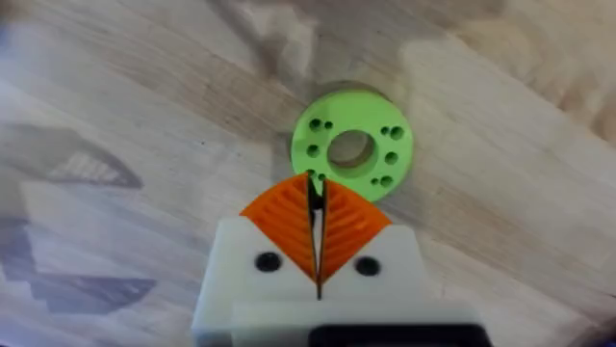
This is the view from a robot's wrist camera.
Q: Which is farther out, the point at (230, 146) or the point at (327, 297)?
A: the point at (230, 146)
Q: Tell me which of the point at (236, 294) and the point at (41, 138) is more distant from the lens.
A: the point at (41, 138)
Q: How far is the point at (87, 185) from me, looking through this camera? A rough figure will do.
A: 275 mm
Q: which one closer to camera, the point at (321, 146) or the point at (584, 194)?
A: the point at (321, 146)
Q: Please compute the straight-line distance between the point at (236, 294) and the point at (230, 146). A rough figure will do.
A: 155 mm
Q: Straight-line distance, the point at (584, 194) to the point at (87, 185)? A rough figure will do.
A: 405 mm
